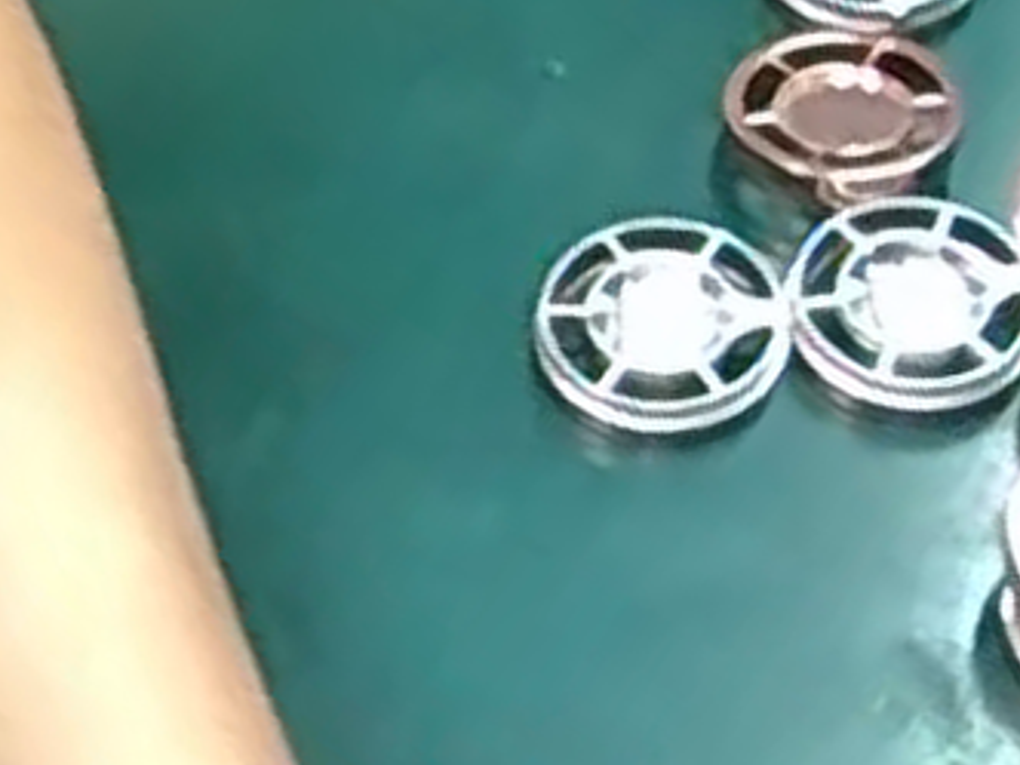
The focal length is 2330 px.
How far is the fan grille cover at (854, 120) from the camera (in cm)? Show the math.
Edge pixels: (720, 120), (962, 120)
Actual span ≈ 4.1 cm
Span in pixels = 962 − 720 = 242 px
Depth = focal length × actual span / span in pixels = 2330 × 4.1 / 242 = 39.5 cm
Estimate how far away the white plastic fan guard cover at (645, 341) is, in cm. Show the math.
Edge pixels: (530, 326), (788, 326)
Actual span ≈ 4.1 cm
Span in pixels = 788 − 530 = 258 px
Depth = focal length × actual span / span in pixels = 2330 × 4.1 / 258 = 37.0 cm
